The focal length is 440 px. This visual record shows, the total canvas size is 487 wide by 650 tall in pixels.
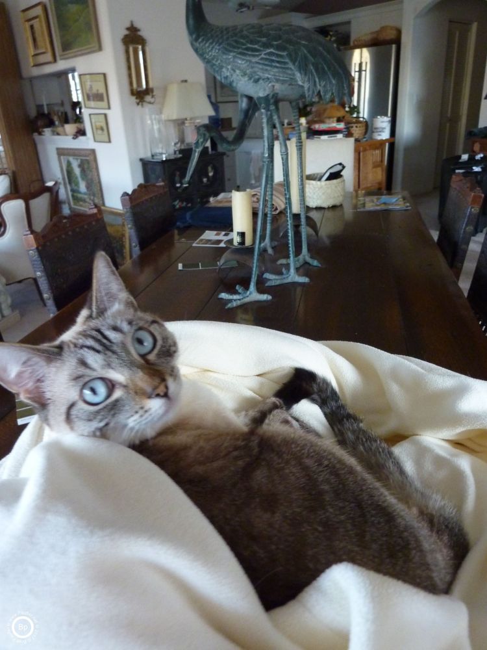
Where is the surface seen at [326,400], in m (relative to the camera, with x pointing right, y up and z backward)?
(0.13, -0.12, -0.71)

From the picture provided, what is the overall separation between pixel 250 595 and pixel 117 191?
4006mm

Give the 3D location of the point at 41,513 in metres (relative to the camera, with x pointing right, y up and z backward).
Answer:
(-0.18, -0.17, -0.39)

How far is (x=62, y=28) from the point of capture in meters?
3.73

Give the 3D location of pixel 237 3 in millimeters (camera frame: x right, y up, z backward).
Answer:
(-13, 763, -1043)

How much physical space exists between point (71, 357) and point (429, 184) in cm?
646

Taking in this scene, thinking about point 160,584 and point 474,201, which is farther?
point 474,201

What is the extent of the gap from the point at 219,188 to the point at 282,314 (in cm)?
347

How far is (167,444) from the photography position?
0.61 m

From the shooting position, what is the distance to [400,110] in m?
5.45

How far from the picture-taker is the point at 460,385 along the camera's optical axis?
700 mm

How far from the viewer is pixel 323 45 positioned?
3.30 feet

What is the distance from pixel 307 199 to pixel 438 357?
1324 millimetres

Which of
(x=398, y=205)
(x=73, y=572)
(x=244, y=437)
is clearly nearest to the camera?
(x=73, y=572)

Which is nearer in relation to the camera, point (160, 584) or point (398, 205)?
point (160, 584)

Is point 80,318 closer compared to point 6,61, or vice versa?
point 80,318

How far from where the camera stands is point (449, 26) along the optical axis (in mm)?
5434

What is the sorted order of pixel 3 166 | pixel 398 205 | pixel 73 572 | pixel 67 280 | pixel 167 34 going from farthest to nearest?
pixel 3 166, pixel 167 34, pixel 398 205, pixel 67 280, pixel 73 572

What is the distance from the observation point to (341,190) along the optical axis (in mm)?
2010

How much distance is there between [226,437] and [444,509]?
1.02 ft

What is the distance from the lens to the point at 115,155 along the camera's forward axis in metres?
3.81

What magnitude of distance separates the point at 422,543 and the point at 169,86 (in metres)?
3.96

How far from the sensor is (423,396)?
71 centimetres
